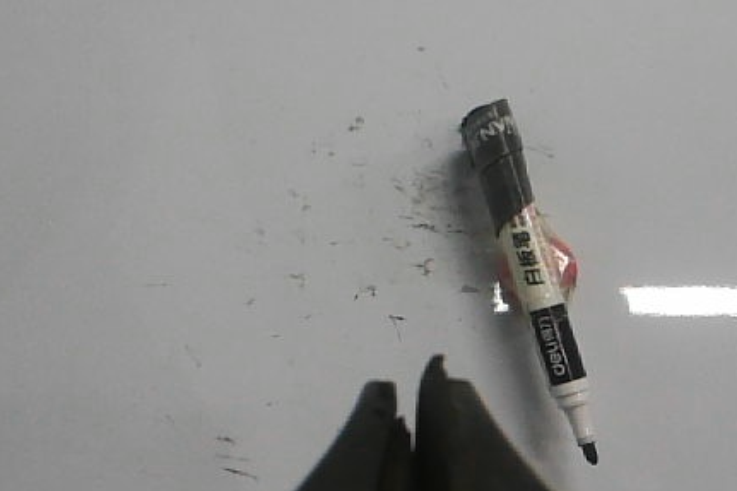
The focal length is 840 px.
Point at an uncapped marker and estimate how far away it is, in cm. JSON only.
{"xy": [534, 289], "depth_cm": 30.9}
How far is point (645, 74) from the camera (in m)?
0.346
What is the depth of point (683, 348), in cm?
33.4
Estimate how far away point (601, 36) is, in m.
0.348
